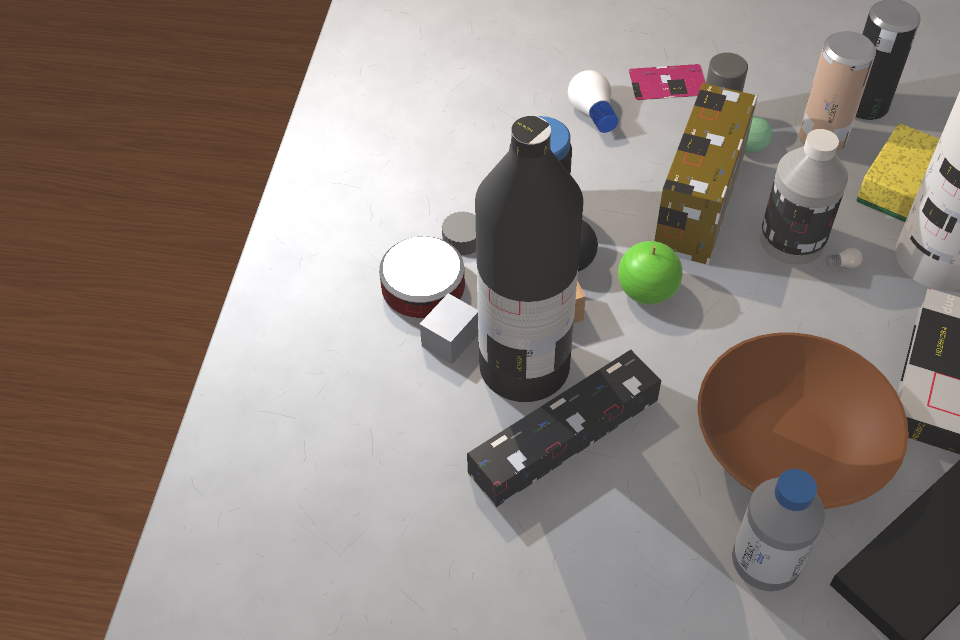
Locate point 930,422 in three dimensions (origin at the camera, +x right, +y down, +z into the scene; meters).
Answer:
(0.406, 0.092, 1.049)

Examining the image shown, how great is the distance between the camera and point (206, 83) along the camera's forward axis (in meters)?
2.76

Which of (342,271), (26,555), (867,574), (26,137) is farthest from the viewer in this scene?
(26,137)

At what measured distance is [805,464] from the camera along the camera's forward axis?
1054mm

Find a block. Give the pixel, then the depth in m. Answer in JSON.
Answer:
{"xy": [449, 328], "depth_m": 1.111}

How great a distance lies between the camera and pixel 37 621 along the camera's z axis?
6.428 ft

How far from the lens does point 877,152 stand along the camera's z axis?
129.4cm

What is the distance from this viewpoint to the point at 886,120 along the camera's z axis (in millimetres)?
1324

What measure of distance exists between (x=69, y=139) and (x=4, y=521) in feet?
3.18

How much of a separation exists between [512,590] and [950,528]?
1.240ft

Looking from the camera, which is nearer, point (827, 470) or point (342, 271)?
point (827, 470)

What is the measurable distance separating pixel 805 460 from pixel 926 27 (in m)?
0.66

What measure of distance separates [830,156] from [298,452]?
572 mm

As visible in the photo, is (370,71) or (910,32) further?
(370,71)

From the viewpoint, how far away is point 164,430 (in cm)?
218.2

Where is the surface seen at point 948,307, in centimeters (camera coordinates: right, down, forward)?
(45.3, -1.2, 112.7)

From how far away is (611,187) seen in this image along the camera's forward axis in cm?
126.8

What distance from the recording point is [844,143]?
50.65 inches

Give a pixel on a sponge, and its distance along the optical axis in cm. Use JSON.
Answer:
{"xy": [898, 172], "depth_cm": 122.2}
